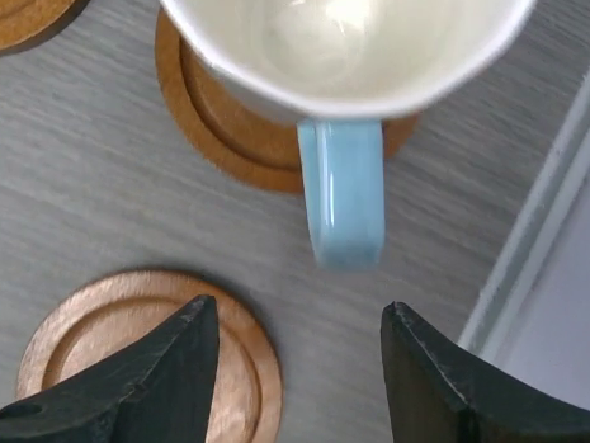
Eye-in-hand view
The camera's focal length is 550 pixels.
Question: whether pixel (537, 42) is farther from the viewer than pixel (334, 175)
Reply YES or NO.
Answer: YES

Question: whether pixel (107, 344) is farther from the viewer than pixel (306, 99)
Reply YES or NO.
Answer: YES

Question: whether pixel (213, 362) is farther from the viewer than pixel (157, 150)
Reply YES or NO.
Answer: NO

Question: is the camera less than 0.46 m away from pixel (102, 116)
Reply YES or NO.
Answer: YES

Question: Estimate the real-world distance between pixel (107, 344) and pixel (102, 116). Tell me briefly.
Answer: Around 0.093 m.

Question: Roughly how far is pixel (306, 99) from pixel (334, 175) in the actual scene? Tell me briefly.
Answer: Around 0.020 m.

